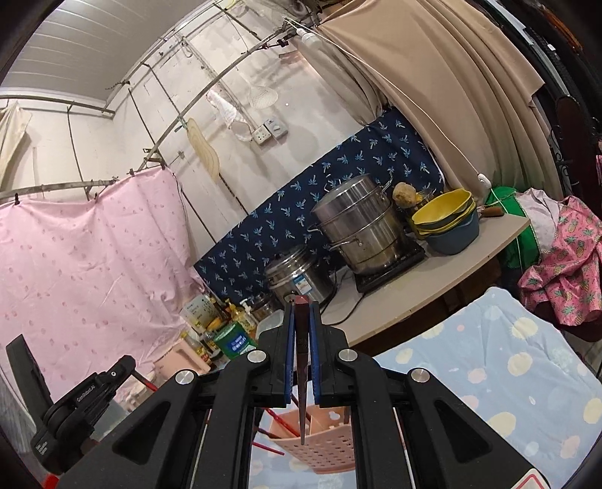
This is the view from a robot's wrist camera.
camera to the spot at (248, 105) distance pls 1134 mm
Give the depth of the spot at (335, 81) relative to the camera. 964 mm
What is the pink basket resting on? A light blue cloth with pale spots
Camera distance of the blue dotted cloth near (489, 357)? 291 mm
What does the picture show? A tilted view of a cluttered room, with a black gripper in front of a pink basket on a patterned cloth and metal pots on a counter behind.
As seen in the photo, which lies farther from the camera: the spot at (321, 351) or the spot at (149, 200)? The spot at (149, 200)
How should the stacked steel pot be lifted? Keep it level and hold it firmly by both side handles, after checking that it isn't hot.
